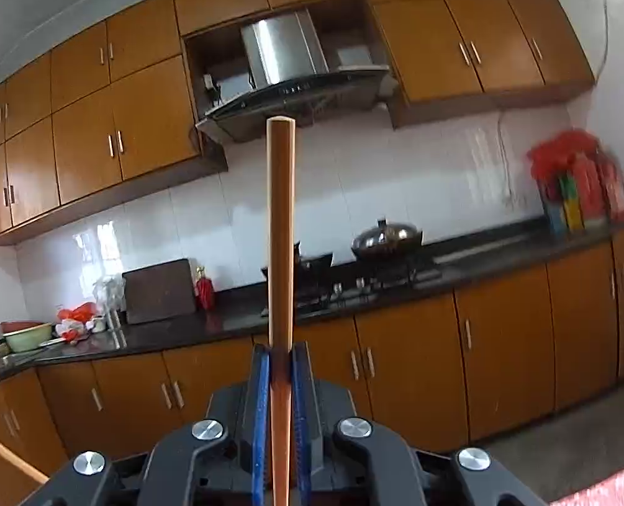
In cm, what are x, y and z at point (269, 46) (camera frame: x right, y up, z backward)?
(-18.2, 97.0, -161.0)

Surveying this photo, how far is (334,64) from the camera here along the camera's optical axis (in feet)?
6.277

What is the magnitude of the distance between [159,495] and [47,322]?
2679 mm

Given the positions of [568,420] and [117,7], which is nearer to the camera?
[568,420]

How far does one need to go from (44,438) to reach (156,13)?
2.223 meters

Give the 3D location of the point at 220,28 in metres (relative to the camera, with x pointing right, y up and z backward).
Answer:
(-0.418, 1.088, -1.583)

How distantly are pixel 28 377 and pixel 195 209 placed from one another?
4.131 ft

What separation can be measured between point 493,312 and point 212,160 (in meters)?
1.403

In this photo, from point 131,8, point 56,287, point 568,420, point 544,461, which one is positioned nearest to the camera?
point 544,461

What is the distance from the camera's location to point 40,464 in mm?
1270

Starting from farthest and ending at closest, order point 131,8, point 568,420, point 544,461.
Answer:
point 131,8, point 568,420, point 544,461

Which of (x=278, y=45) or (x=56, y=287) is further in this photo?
(x=56, y=287)

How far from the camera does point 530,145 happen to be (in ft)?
6.070

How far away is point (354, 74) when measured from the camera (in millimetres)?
1453

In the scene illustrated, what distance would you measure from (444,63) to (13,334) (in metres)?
2.681

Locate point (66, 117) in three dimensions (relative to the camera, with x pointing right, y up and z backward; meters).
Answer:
(-1.271, 0.726, -1.625)

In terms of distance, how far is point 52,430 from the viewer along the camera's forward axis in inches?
56.83

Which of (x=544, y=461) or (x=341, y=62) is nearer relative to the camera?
(x=544, y=461)

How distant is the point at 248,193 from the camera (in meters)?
1.960

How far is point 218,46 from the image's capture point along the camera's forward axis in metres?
1.754

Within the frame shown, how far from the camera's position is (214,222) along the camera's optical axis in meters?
1.975

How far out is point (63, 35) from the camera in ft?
5.427

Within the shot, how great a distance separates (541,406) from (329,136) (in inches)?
64.92
